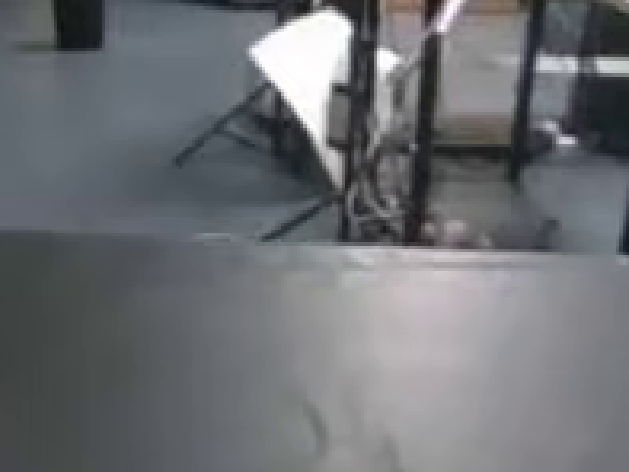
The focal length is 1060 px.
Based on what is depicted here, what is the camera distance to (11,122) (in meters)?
3.89

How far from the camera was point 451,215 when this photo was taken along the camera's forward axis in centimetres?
310.7

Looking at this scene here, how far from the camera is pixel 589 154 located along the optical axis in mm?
3768

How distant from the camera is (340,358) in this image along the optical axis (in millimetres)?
488

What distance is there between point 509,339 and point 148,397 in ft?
0.59

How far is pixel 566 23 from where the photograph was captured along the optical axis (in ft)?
14.23

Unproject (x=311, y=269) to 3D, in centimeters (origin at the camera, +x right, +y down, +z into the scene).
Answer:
(-0.3, 1.9, 58.3)

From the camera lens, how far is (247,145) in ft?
12.16

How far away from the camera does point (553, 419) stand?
1.470 ft

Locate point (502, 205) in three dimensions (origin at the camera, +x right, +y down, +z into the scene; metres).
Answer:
(0.548, -0.079, 3.218)

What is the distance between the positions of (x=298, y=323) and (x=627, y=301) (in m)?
0.18

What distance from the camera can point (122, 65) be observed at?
4868 millimetres

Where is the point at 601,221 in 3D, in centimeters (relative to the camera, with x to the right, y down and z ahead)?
(80.5, -3.0, 309.9)

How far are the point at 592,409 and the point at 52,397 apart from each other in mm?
233

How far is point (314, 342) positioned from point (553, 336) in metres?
0.12

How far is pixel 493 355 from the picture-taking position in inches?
19.67

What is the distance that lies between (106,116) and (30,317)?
3.61m
